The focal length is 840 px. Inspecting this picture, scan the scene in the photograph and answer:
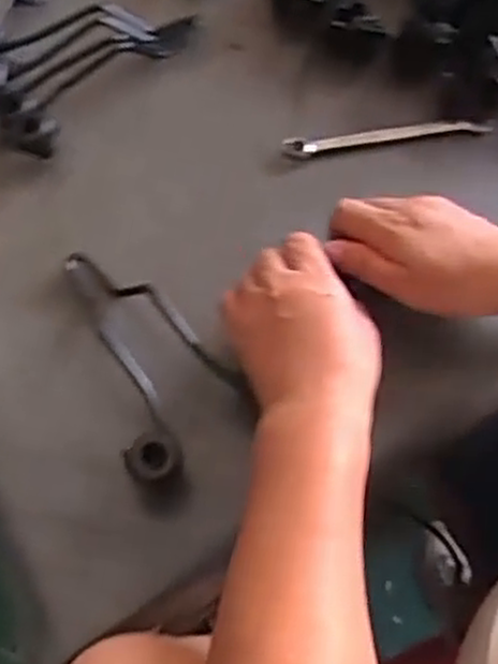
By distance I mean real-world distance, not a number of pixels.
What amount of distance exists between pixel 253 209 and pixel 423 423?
255 mm

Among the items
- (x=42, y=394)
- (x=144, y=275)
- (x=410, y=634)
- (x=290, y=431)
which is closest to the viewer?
(x=290, y=431)

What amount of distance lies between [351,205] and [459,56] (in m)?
0.218

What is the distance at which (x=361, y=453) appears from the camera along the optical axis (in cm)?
45.8

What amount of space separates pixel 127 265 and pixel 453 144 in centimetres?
29.1

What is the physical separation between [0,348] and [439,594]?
2.092 feet

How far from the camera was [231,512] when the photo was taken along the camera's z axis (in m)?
0.536

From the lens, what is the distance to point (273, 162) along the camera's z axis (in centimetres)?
68.6

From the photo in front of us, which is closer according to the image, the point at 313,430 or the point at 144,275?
the point at 313,430

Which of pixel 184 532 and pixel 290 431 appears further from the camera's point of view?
pixel 184 532

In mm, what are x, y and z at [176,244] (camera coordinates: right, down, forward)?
(-62, -75, 721)

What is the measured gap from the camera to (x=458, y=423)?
1.837ft

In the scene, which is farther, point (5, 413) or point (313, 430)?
point (5, 413)

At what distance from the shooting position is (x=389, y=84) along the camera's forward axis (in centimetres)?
72.7

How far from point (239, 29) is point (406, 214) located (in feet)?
1.004

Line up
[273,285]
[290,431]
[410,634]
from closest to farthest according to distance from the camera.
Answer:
[290,431]
[273,285]
[410,634]

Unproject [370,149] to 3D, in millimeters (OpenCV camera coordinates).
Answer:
(102, -152, 697)

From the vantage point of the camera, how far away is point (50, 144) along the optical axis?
0.693 metres

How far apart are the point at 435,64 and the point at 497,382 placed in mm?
295

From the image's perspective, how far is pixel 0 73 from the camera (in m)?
0.702

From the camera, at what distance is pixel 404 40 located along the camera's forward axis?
73.2 centimetres

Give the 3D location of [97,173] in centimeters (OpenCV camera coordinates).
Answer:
(-12.6, -13.3, 70.5)

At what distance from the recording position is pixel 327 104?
0.723 metres
